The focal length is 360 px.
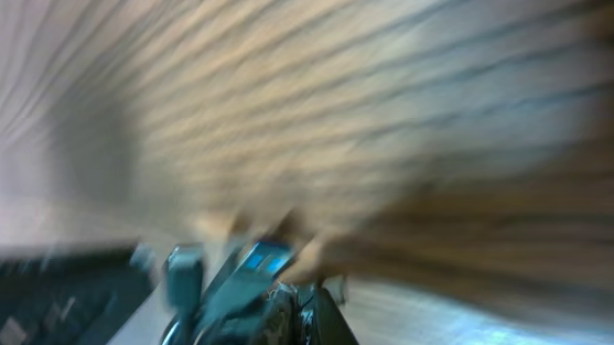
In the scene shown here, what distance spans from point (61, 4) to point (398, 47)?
153mm

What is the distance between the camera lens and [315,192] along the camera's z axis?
0.10m

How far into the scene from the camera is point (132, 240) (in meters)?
0.18

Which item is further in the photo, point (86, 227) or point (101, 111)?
point (86, 227)

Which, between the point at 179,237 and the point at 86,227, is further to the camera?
the point at 86,227

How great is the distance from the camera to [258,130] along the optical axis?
0.11 m

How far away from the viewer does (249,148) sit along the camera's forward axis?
0.11m

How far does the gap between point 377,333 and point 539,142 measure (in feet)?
0.23

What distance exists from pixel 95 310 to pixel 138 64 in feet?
0.29

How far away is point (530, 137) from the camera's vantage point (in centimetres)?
6.8

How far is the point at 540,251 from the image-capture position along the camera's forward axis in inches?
2.86

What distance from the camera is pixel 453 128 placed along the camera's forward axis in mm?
75

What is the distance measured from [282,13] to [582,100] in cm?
6.8

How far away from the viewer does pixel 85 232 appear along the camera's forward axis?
0.718ft

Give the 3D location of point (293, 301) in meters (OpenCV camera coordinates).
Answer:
(-0.003, 0.030, 0.083)

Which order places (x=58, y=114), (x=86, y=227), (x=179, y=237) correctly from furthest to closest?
(x=86, y=227) → (x=58, y=114) → (x=179, y=237)

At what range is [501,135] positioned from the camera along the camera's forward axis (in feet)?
0.23

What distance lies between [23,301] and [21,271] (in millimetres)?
16

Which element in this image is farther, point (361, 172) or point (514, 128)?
point (361, 172)

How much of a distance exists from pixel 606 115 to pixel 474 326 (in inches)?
2.19

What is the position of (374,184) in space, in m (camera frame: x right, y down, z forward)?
(0.017, 0.003, 0.091)

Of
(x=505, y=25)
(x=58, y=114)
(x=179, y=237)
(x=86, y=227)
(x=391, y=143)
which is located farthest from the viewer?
(x=86, y=227)

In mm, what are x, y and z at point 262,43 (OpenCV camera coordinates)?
(-12, -35, 97)
